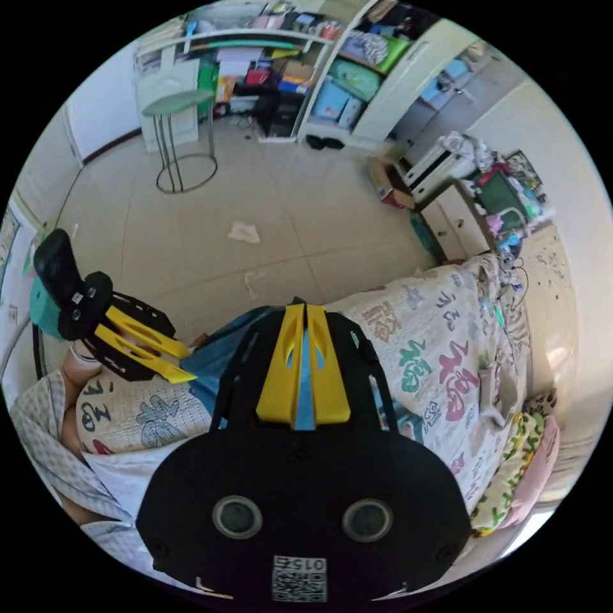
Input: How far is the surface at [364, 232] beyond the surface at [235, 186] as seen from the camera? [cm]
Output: 18.9
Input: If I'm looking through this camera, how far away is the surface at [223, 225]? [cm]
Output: 83.3
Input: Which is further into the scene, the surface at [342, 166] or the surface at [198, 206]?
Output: surface at [342, 166]
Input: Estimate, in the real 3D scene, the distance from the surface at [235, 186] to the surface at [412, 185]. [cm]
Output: 150.0
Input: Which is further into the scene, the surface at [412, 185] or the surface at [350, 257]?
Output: surface at [412, 185]
